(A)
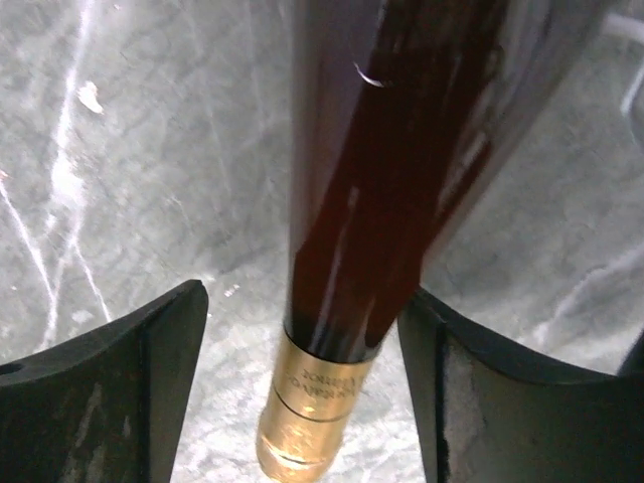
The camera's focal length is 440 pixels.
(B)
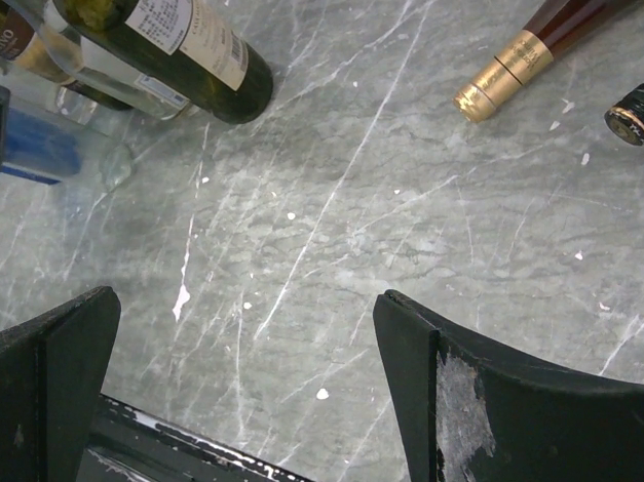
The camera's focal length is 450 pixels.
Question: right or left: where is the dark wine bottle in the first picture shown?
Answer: Right

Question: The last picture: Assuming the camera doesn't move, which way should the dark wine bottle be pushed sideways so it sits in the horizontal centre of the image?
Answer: Right

